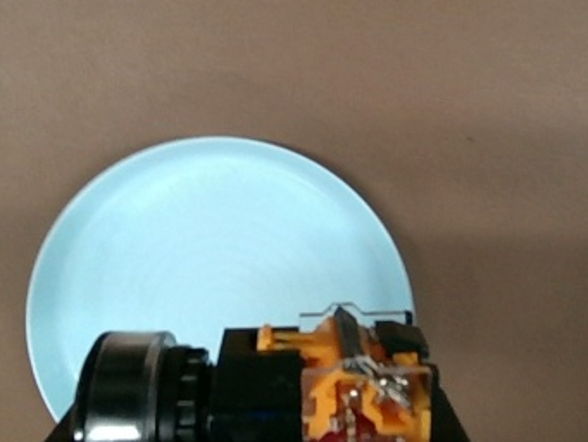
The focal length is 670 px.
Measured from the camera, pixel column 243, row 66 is 0.32 m away.
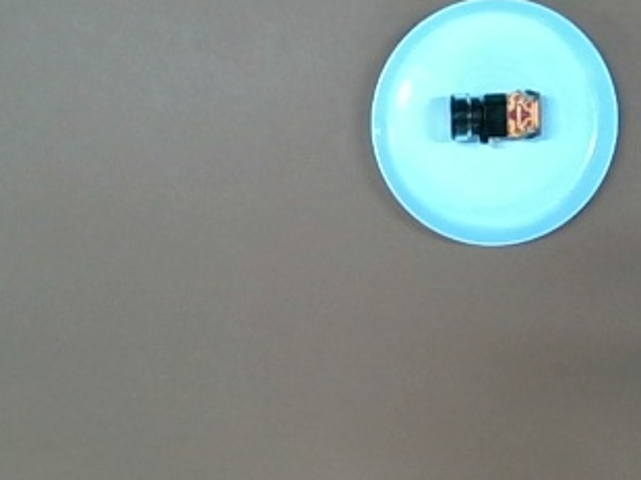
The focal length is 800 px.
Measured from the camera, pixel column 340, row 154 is 0.64 m away.
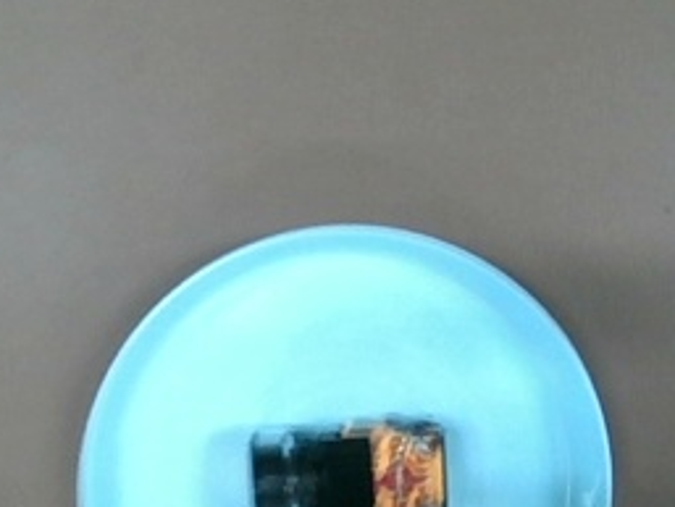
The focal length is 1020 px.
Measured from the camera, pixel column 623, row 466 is 0.37 m away.
